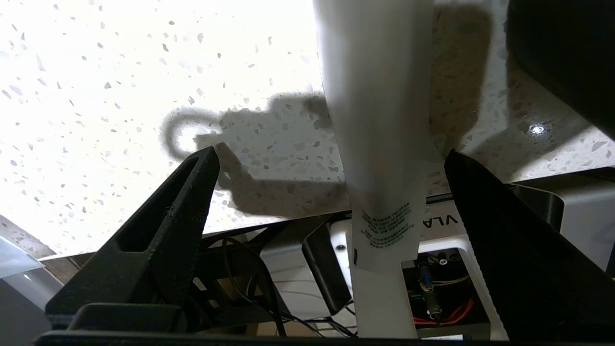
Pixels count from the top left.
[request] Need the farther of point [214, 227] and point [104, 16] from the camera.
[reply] Point [214, 227], I'd say.
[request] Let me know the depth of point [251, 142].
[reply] About 13.0 cm from the camera.
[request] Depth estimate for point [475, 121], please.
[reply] It's roughly 11.8 cm from the lens.
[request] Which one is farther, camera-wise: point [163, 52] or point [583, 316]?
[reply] Point [163, 52], I'd say.
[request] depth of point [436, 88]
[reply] 11.2 cm or so.
